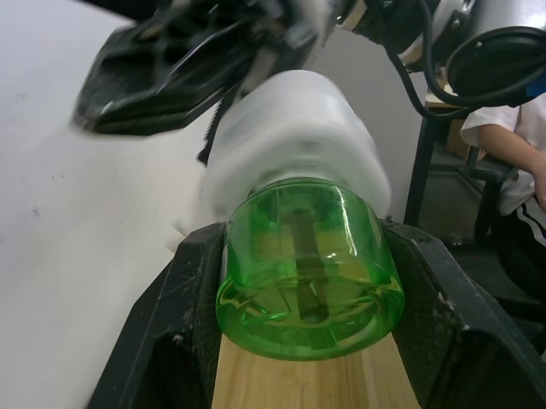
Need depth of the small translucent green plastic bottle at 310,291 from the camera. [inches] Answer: 2.7 inches
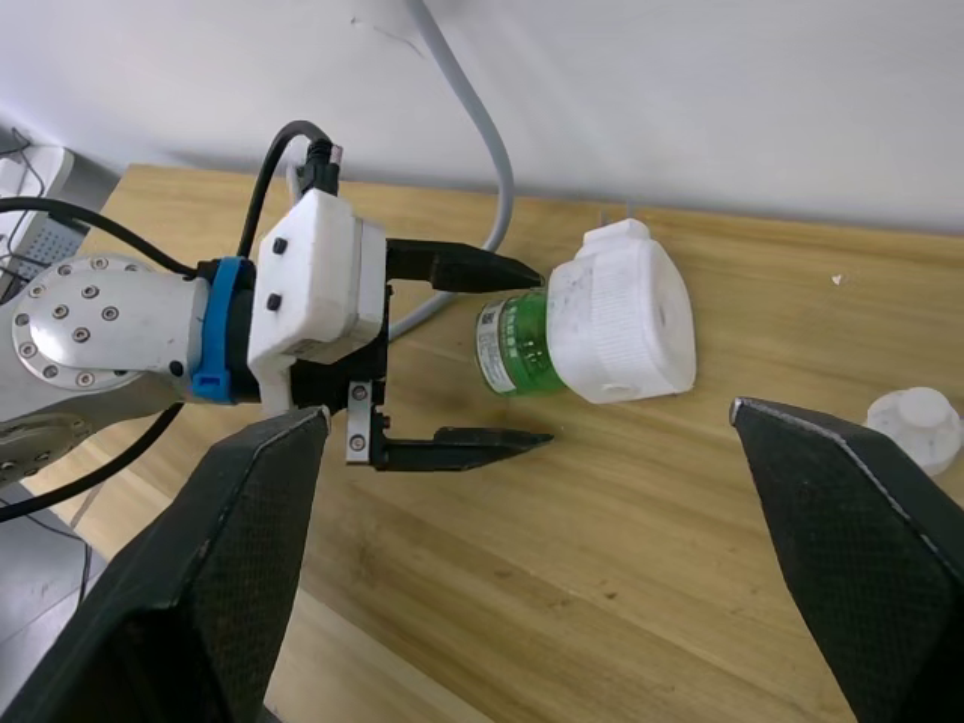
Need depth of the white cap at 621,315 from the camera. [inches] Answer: 8.8 inches
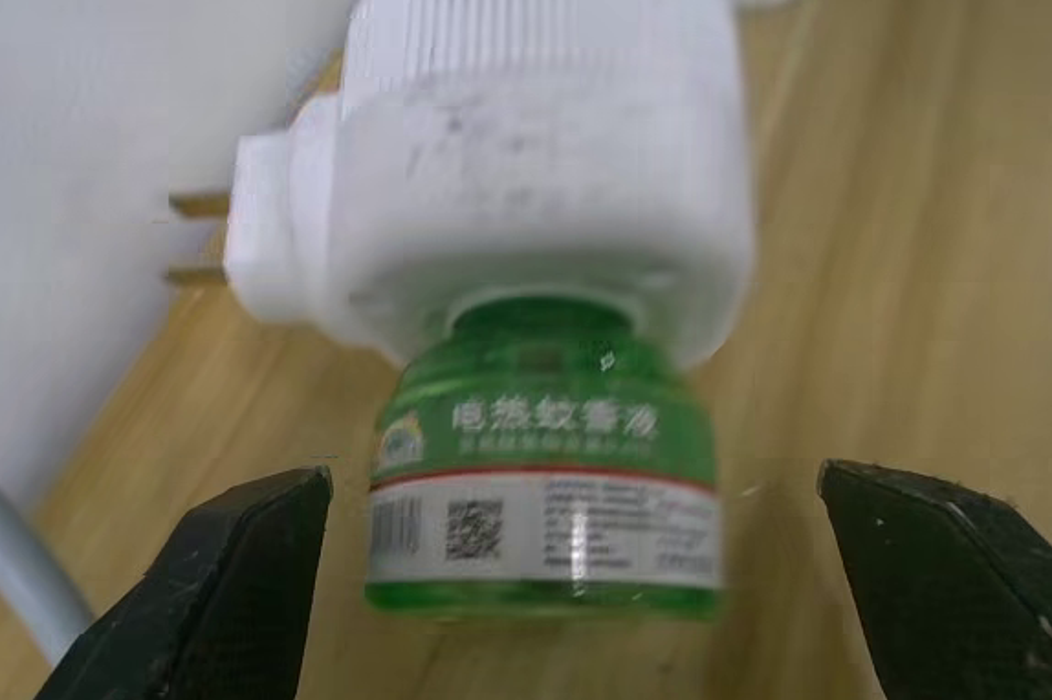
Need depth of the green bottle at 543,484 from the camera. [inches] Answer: 3.1 inches
